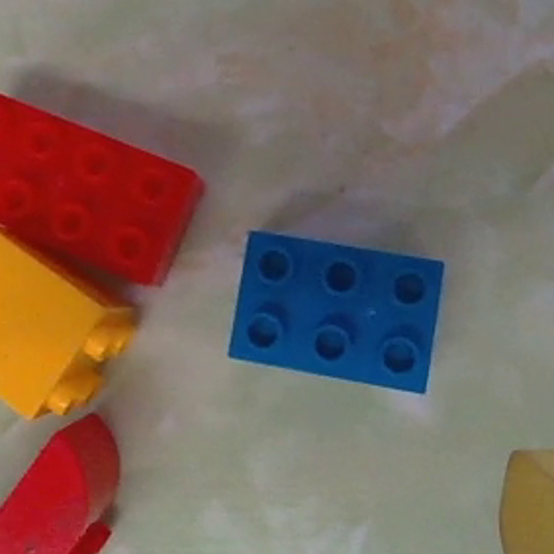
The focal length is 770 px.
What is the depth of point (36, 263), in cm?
18.2
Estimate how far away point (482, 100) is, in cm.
20.4
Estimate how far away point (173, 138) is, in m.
0.21
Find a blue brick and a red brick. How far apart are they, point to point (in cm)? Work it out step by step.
Blue brick: at (339, 310), depth ≈ 18.3 cm
Red brick: at (69, 186), depth ≈ 19.4 cm
Gap across the image ≈ 7.3 cm
Depth gap = 19.4 − 18.3 = 1.1 cm
Straight-line distance = √(gap across the image² + depth gap²) = √(7.3² + 1.1²) = 7.4 cm
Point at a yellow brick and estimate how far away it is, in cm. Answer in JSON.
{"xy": [20, 320], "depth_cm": 18.1}
